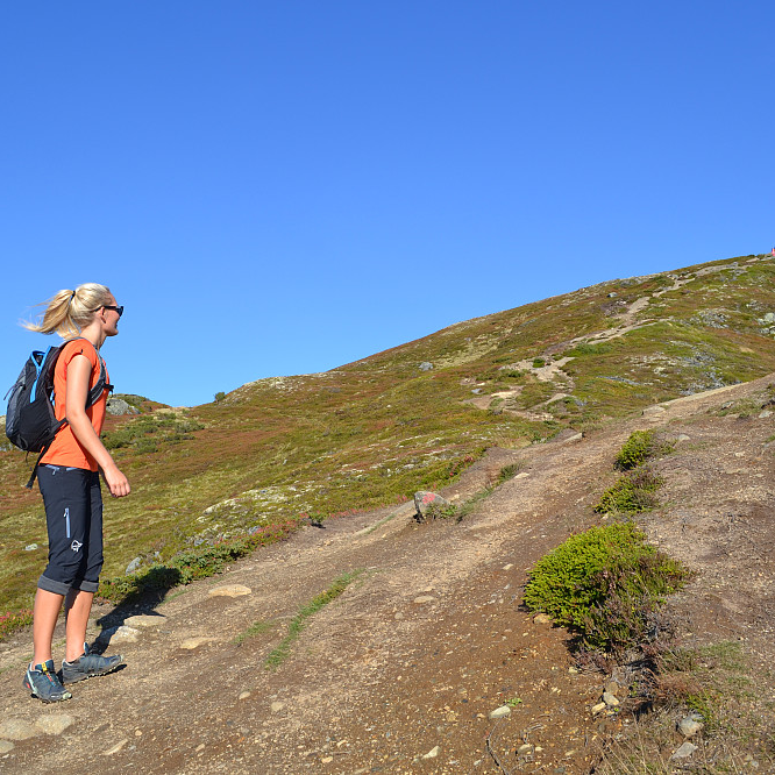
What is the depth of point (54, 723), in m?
6.48
